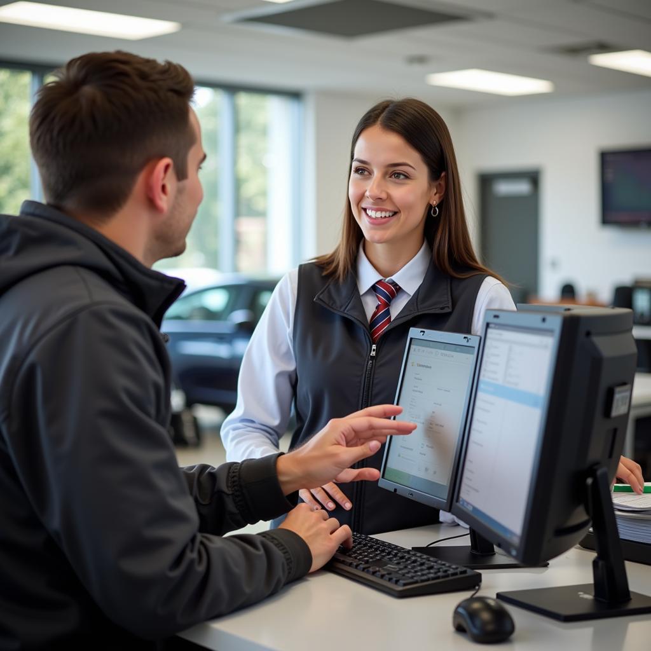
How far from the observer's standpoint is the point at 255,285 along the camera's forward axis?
22.8 feet

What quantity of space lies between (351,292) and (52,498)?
3.56ft

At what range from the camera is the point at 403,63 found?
7.85 metres

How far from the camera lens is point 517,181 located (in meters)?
10.7

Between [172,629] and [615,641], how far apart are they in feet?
2.08

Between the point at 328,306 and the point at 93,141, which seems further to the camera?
the point at 328,306

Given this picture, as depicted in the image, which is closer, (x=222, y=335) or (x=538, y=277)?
(x=222, y=335)

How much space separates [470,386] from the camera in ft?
5.13

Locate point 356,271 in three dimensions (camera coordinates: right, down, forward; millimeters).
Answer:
(76, -131, 2262)

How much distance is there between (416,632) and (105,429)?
1.78ft

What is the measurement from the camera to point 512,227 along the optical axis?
10805 millimetres

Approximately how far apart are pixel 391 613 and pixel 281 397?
86 cm

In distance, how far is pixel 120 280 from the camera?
1.35 meters

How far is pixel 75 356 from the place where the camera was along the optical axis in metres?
1.21

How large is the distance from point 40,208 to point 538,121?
9.61m

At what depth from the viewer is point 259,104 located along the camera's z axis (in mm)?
9633

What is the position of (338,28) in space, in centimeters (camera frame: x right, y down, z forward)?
(9, -203, 641)

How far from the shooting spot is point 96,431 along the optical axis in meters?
1.20

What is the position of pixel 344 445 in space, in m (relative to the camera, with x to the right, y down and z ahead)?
(0.03, 0.21, 1.60)

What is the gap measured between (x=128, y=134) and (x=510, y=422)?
2.29ft

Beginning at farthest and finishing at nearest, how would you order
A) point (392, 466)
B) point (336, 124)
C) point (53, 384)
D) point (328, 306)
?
point (336, 124)
point (328, 306)
point (392, 466)
point (53, 384)

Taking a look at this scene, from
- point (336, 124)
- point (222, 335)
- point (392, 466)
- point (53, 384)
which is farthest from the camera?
point (336, 124)

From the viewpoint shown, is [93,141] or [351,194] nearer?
[93,141]
